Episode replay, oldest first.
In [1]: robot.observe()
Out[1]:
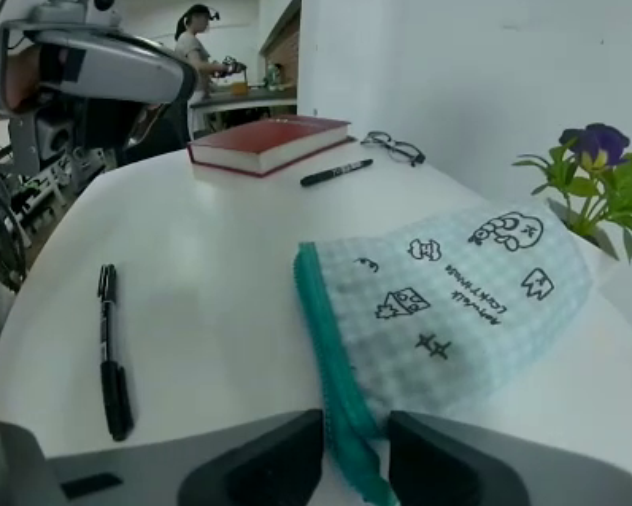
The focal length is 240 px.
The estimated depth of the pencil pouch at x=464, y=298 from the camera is 112 mm.
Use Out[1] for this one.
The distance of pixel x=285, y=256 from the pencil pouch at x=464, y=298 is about 135 mm.
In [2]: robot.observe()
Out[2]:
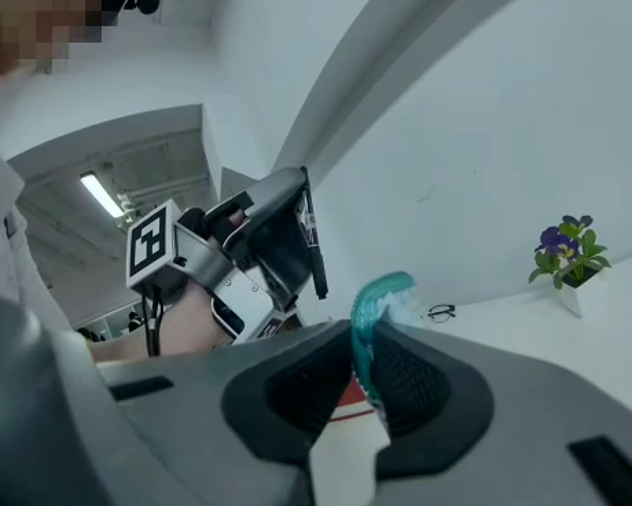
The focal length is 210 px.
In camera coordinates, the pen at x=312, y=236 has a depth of 222 mm.
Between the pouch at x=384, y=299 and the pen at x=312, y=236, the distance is 127 mm.
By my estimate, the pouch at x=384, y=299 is 110 mm from the camera.
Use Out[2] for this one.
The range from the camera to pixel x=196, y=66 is 1061 mm.
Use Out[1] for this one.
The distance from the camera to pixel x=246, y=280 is 175 mm.
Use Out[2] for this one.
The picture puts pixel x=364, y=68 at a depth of 470 mm.
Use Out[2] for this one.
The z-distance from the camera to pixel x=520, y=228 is 339 mm.
